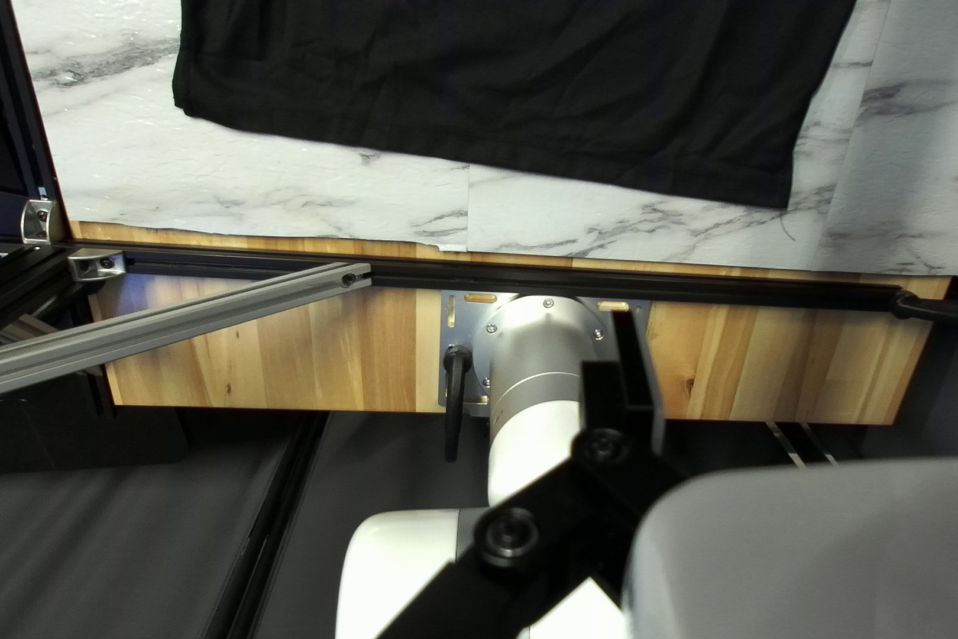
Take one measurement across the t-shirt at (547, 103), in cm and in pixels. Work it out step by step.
Actual span: about 47.2 cm
Edge pixels: (176, 103), (808, 103)
Span in the image = 808 - 176 = 632 px
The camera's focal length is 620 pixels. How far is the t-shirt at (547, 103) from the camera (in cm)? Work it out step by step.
Distance = focal length * actual span / span in the image = 620 * 47.2 / 632 = 46.3 cm
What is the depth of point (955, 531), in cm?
7.1
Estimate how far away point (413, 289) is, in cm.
54.1
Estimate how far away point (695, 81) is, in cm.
47.2
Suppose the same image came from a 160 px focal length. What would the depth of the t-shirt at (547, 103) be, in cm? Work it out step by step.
Distance = focal length * actual span / span in the image = 160 * 47.2 / 632 = 11.9 cm
